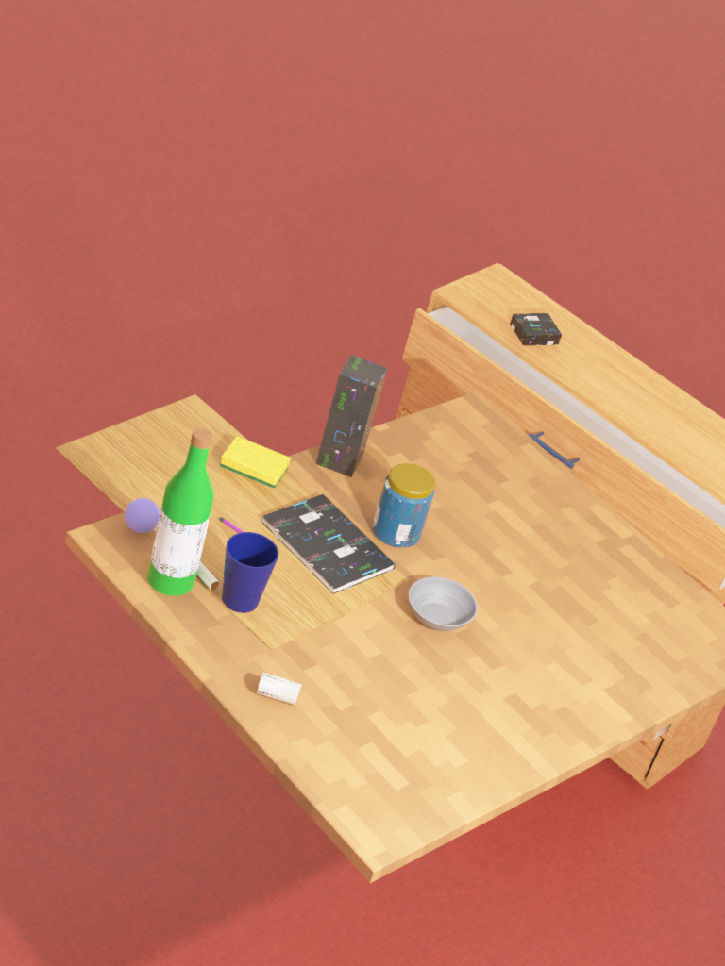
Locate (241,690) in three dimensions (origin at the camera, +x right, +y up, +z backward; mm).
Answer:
(-184, -315, -2984)

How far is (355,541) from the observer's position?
3.286 m

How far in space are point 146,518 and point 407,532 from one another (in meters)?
0.442

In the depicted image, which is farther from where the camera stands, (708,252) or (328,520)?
(708,252)

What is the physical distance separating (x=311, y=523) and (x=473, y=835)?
40.17 inches

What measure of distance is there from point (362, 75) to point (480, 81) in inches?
16.96

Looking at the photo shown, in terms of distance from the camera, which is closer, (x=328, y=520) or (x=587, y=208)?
(x=328, y=520)

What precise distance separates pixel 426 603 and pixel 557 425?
84.3 centimetres

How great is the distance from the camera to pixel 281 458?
339.6 cm

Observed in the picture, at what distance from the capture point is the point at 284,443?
4874 millimetres

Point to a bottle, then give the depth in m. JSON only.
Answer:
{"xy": [183, 522], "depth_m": 3.009}

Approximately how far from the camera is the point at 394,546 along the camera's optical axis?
3.314 m

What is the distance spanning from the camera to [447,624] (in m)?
3.195

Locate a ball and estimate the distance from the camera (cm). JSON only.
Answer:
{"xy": [142, 515], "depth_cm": 316.6}

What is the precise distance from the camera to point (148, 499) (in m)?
3.191

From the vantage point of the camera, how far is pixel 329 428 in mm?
3392

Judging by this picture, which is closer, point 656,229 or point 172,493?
point 172,493

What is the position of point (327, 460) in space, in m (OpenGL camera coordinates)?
(-0.062, 0.039, -3.433)

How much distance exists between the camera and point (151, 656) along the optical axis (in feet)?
13.808
